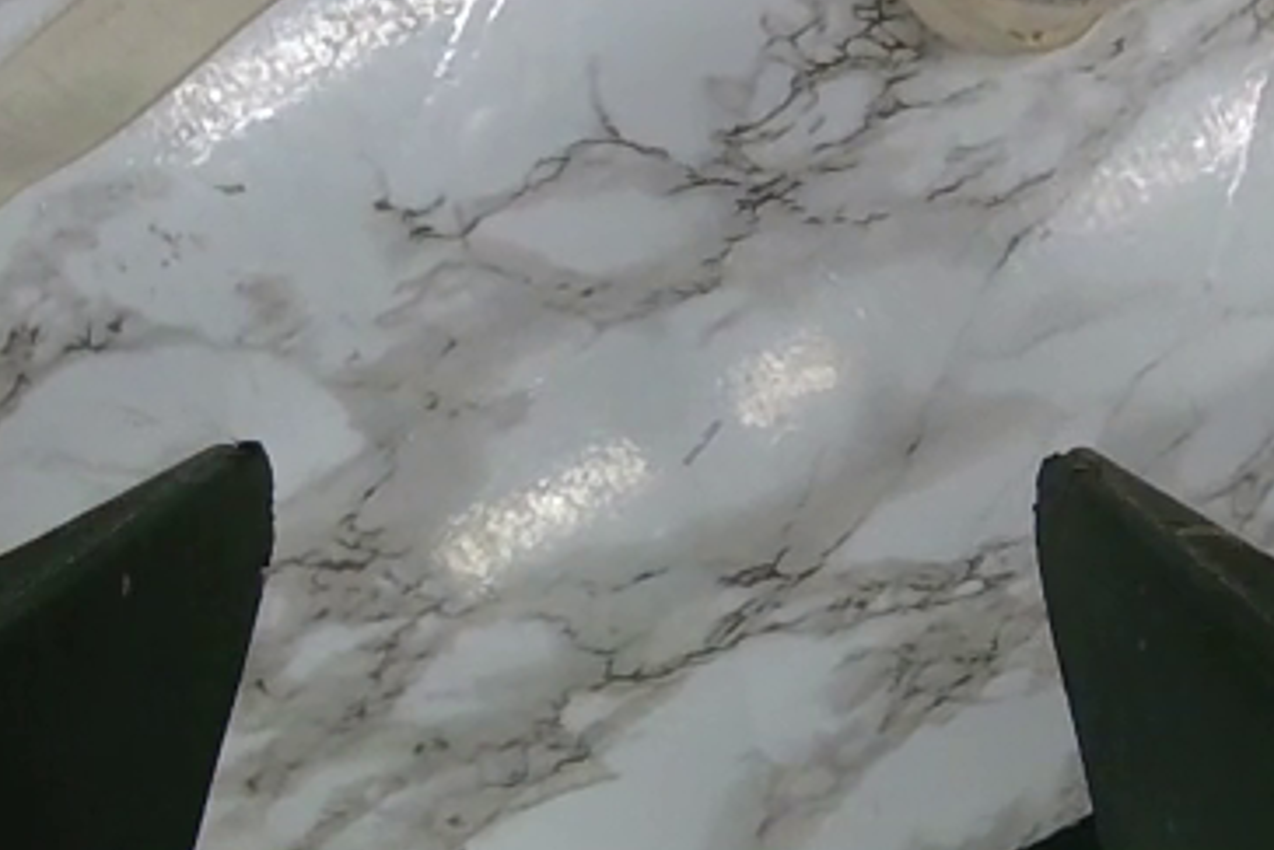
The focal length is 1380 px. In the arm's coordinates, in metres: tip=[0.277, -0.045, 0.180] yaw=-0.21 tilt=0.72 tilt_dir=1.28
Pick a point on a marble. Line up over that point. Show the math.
Marble: pixel (652, 306)
Going straight down, the gripper lands at: (627, 271)
Offset right in the image ≈ 0.006 m
Offset up in the image ≈ -0.008 m
Image right, in the arm's axes = (cos(yaw), sin(yaw)) = (cos(-0.21), sin(-0.21)) = (0.978, -0.208)
Image up, in the arm's axes = (-sin(yaw), cos(yaw)) = (0.208, 0.978)
Move = offset right × image right + offset up × image up = 0.006 × (0.978, -0.208) + (-0.008) × (0.208, 0.978) = (0.004, -0.009) m
Goal = tip + move = (0.277, -0.045) + (0.004, -0.009) = (0.281, -0.054) m
Distance to move = √(0.004² + (-0.009)²) = 0.010 m
Lined up to begin with (within 0.02 m)? 0.010 < 0.02, so yes
